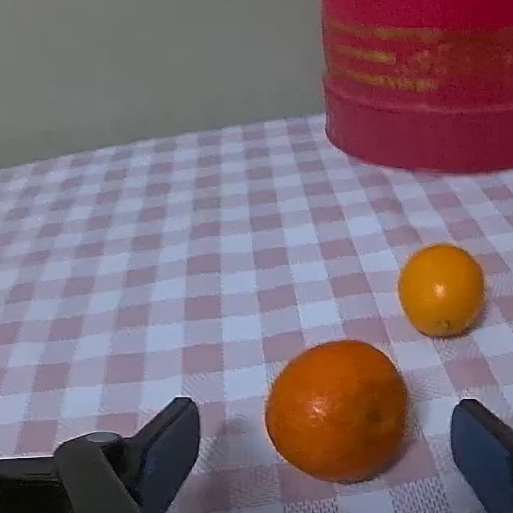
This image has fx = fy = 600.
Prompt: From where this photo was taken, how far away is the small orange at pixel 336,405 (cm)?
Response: 14.6cm

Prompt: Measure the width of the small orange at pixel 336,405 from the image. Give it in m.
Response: 0.037m

